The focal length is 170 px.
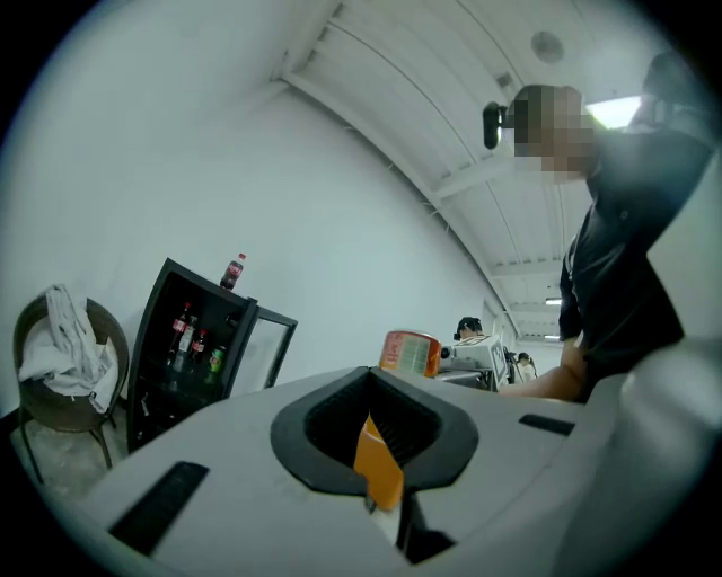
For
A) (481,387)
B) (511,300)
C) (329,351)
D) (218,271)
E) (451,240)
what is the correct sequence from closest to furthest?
(481,387), (218,271), (329,351), (451,240), (511,300)

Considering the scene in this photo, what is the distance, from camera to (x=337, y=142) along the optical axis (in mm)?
1264

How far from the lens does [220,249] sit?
77.2 cm

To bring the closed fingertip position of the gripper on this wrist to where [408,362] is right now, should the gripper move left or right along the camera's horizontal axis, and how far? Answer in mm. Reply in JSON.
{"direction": "right", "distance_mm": 37}

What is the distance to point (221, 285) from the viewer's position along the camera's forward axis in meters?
0.573

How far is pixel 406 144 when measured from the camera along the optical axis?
1435 mm

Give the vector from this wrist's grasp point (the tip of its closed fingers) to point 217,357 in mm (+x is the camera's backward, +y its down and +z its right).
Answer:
(-467, 256, -641)

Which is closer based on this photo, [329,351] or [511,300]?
[329,351]

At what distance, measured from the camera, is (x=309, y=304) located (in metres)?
1.024

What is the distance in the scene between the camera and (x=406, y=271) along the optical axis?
1.545 m

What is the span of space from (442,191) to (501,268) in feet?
6.129

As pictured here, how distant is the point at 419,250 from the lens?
168.4 centimetres

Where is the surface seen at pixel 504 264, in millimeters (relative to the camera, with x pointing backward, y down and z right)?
(-2377, -386, 2398)

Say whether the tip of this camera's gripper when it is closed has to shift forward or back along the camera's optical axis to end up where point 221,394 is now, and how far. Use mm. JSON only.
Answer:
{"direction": "forward", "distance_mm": 319}

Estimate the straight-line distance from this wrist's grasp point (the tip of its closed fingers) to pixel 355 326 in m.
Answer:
1.104

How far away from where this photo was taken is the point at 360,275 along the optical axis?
1.256 metres

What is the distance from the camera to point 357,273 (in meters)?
1.244

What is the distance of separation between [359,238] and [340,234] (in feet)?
0.542

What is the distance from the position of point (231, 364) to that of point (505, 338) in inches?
201.18

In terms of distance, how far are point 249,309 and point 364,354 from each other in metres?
0.900

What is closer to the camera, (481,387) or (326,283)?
(481,387)

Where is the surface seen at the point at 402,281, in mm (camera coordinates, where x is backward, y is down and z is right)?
(-1500, -53, 353)

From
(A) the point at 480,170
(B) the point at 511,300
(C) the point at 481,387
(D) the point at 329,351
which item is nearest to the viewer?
(C) the point at 481,387

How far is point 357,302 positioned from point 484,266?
237.7 centimetres

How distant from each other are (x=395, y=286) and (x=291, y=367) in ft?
3.297

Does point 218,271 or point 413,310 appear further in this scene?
point 413,310

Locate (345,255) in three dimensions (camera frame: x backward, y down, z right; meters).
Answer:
(-1.206, -0.230, -0.122)
